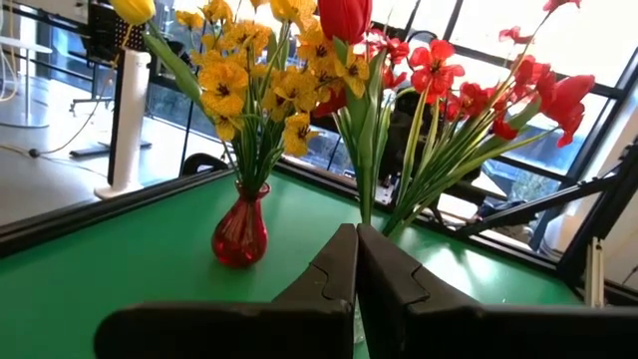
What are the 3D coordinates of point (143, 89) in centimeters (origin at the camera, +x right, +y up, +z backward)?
(-111.1, 58.1, -198.7)

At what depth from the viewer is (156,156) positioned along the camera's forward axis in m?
3.00

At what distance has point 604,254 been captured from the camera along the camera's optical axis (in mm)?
664

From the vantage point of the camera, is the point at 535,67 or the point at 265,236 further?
the point at 265,236

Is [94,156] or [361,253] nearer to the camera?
[361,253]

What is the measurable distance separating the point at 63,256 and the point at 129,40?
2.15 metres

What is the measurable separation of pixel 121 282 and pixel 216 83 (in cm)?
22.6

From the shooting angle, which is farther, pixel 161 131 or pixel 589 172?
pixel 161 131

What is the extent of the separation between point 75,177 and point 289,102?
2589 millimetres

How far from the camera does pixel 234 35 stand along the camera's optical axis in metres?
0.26

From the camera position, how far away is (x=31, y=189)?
6.323 feet

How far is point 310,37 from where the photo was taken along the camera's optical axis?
9.85 inches

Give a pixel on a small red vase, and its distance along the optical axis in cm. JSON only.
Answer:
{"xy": [241, 231], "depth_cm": 38.0}

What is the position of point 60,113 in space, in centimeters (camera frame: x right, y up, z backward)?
(-267.4, 71.2, -326.2)

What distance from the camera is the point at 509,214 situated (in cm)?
67.7

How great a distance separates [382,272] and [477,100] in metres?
0.23

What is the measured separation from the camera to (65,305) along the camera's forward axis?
0.916ft

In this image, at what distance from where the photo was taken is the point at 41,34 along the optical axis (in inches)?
144.59
